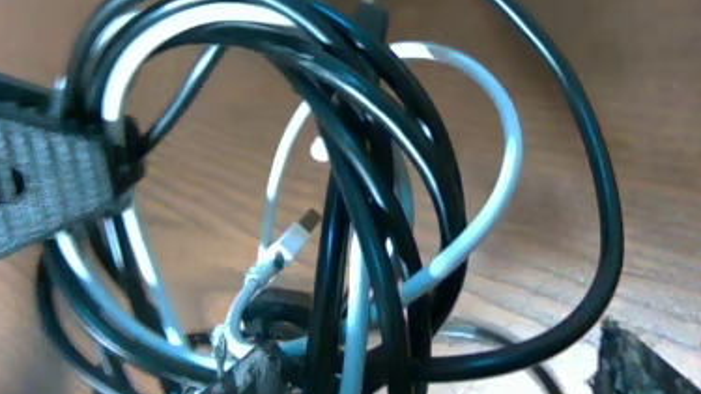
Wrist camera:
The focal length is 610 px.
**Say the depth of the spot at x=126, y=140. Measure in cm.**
about 13.7 cm

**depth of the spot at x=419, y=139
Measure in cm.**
about 12.0 cm

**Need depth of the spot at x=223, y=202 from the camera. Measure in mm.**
about 342 mm

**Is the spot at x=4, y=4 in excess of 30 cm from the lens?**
yes

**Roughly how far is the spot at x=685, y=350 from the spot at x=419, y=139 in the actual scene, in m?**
about 0.132 m

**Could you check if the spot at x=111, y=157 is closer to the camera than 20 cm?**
yes

